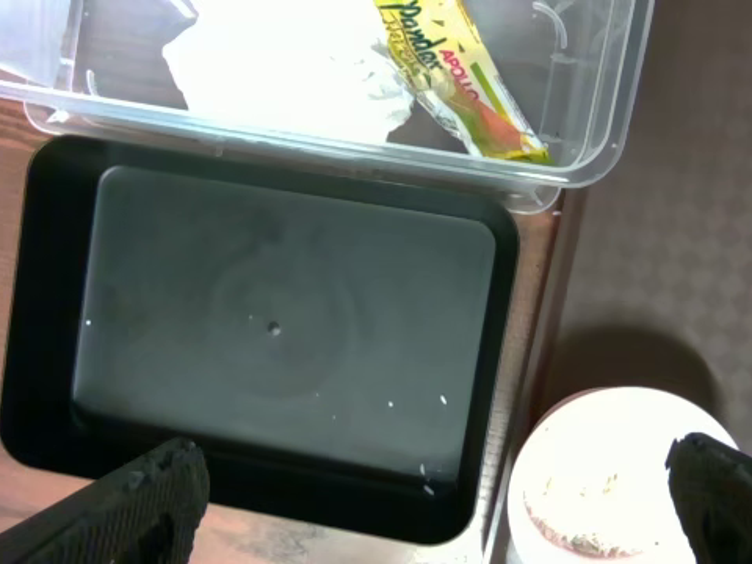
The black tray at (260, 306) is roughly 19.5 cm across.
In real life, the black tray at (260, 306) is about 27.5 cm long.
The vector from the black tray at (260, 306) to the snack wrapper at (441, 57) has a length of 17.8 cm.
